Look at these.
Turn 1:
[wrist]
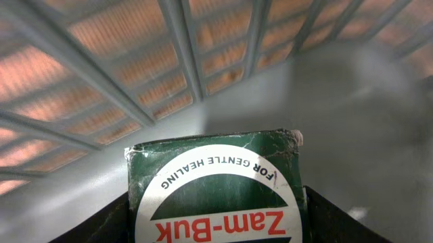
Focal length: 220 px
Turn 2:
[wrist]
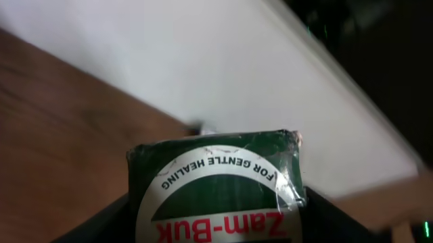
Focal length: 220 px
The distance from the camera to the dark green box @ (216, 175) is 8 centimetres.
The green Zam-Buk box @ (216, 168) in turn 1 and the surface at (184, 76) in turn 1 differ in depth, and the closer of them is the green Zam-Buk box @ (216, 168) in turn 1.
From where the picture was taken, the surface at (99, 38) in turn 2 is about 44 centimetres away.
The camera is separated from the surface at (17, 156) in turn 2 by 35 centimetres.
